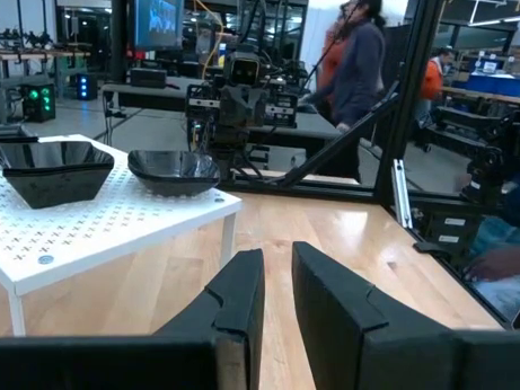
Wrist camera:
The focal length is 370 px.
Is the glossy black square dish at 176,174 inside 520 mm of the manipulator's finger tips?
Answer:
yep
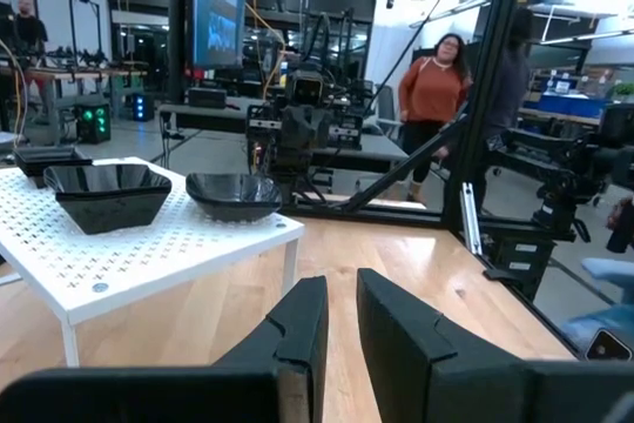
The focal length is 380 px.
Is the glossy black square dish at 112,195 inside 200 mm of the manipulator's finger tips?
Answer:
nope
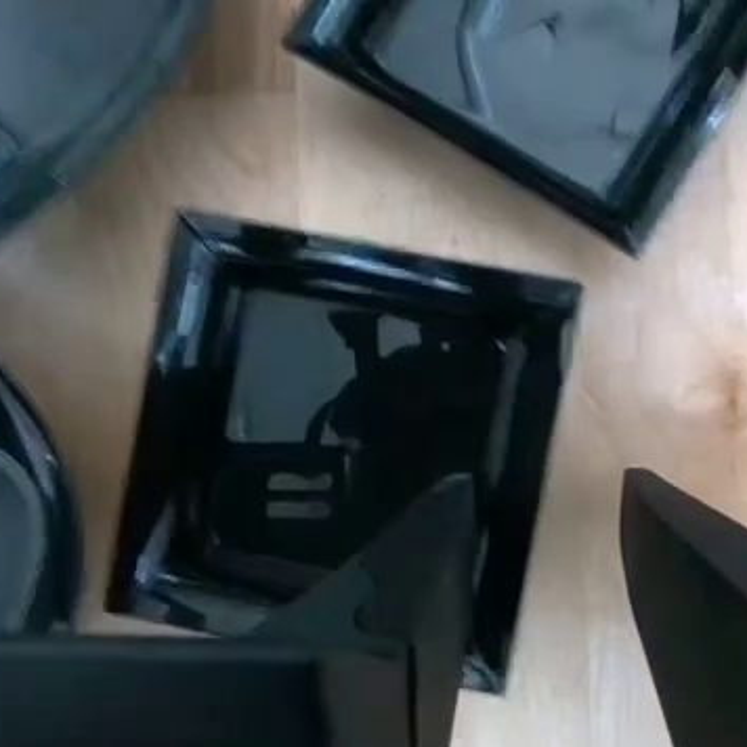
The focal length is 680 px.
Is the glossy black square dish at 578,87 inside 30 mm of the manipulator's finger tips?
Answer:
nope
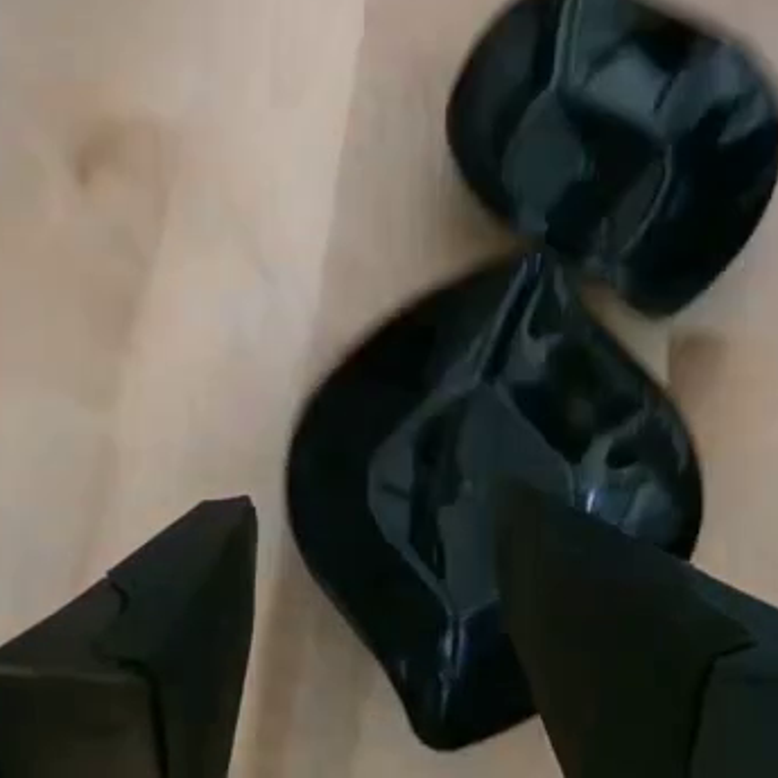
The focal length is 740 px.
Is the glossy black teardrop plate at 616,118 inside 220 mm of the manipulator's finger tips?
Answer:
yep
